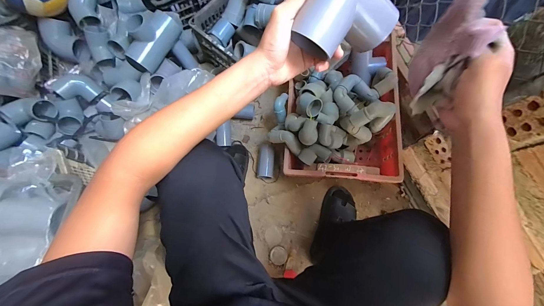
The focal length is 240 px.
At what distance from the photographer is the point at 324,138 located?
68.6cm

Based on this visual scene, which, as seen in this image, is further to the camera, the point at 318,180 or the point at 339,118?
the point at 318,180

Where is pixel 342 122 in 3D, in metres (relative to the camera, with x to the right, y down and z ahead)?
(0.221, -0.095, 0.740)

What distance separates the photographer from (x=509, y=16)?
518 mm

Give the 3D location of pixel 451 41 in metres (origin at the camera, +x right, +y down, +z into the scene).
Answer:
(0.225, -0.140, 0.296)

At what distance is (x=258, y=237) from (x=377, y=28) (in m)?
0.71

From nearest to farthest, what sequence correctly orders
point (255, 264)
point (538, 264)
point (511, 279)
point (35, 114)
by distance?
point (511, 279) < point (255, 264) < point (538, 264) < point (35, 114)

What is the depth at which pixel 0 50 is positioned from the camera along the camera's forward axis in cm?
66.7

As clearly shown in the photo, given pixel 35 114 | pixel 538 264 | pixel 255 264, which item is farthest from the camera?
pixel 35 114

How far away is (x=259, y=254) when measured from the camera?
2.650 feet

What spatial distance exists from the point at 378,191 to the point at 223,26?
2.669 ft

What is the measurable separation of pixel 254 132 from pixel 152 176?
0.63 meters

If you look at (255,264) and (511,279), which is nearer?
(511,279)

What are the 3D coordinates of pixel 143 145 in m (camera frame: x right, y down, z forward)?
(-0.164, -0.010, 0.302)

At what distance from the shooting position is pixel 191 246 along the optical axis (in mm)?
353

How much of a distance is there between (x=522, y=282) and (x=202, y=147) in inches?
16.55

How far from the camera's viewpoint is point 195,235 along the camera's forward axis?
0.35 metres

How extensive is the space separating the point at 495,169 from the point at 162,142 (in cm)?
40.3

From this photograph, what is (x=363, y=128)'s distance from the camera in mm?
666

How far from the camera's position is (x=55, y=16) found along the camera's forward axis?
2.507 feet

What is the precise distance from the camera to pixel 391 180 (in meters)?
0.69

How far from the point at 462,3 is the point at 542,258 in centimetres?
59.0
